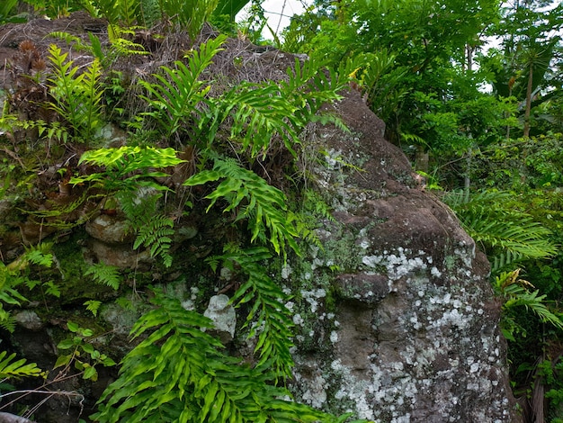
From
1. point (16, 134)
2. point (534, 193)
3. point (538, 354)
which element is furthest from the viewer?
point (534, 193)

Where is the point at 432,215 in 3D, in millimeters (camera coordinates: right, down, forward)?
(1032, 28, 2617)

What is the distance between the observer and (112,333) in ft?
6.73

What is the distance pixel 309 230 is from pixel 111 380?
1380 mm

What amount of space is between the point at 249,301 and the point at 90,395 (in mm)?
982

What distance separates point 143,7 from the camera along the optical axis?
2.73 meters

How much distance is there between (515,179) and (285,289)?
13.2ft

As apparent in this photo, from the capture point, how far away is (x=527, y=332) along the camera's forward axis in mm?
3297

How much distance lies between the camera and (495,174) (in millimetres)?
5203

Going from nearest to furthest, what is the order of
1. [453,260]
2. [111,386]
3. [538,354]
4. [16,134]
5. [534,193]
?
[111,386] < [16,134] < [453,260] < [538,354] < [534,193]

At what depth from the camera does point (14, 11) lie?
3.84 meters

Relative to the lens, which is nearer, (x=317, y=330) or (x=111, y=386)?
(x=111, y=386)

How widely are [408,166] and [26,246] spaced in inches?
101

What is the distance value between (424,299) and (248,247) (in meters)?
1.16

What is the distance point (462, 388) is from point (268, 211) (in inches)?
67.5

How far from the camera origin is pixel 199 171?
212 cm

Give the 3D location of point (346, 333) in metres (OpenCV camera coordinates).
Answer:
(0.40, 0.74, 2.32)

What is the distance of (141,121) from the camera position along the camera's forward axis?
227 centimetres

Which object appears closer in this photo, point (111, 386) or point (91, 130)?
point (111, 386)

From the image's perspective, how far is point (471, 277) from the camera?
8.41 ft

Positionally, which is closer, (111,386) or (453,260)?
(111,386)

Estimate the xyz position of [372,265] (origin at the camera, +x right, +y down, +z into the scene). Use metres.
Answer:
(0.57, 0.34, 2.37)

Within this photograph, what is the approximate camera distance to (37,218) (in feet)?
6.63
